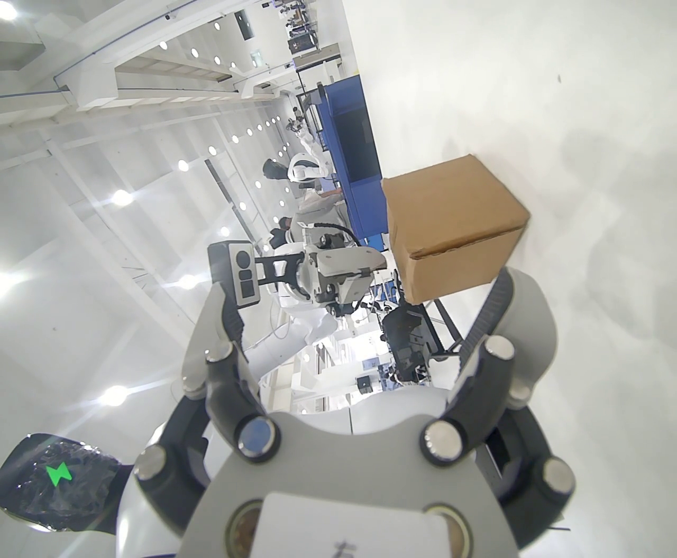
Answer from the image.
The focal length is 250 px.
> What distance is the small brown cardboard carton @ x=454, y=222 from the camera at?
In this image, the depth of the small brown cardboard carton @ x=454, y=222 is roughly 0.171 meters.
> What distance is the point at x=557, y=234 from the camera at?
In this image, the depth of the point at x=557, y=234 is roughly 0.144 meters.
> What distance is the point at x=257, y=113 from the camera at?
In this image, the depth of the point at x=257, y=113 is roughly 6.938 meters.
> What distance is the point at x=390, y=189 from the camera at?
In this image, the depth of the point at x=390, y=189 is roughly 0.207 meters.
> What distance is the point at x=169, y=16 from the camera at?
In this image, the depth of the point at x=169, y=16 is roughly 3.534 meters.
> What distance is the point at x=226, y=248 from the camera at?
In this image, the depth of the point at x=226, y=248 is roughly 0.239 meters.
